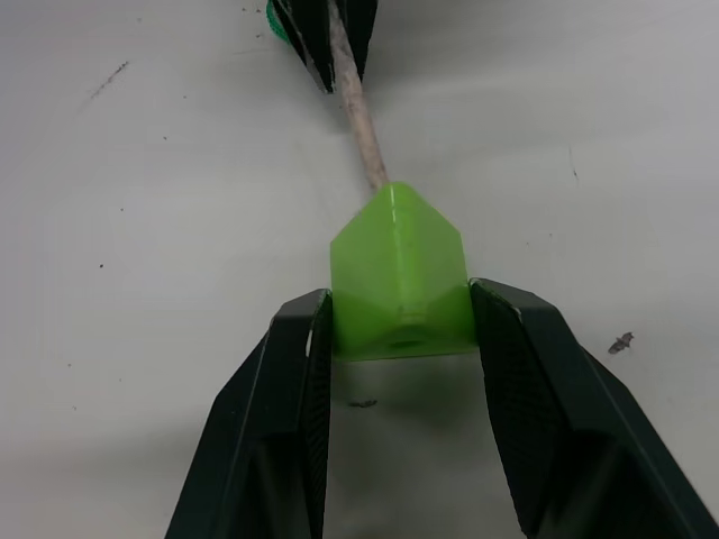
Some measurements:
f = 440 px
Point [64, 418] appears at a camera distance of 9.3 cm.
The camera's distance to point [72, 120] comes out to 12.0 cm.
In this photo, of point [422, 309] and point [283, 189], the more distant one is point [283, 189].
The camera's distance to point [444, 173] comes out to 11.6 cm.
The distance between the lens and point [188, 338] is 9.9 cm.
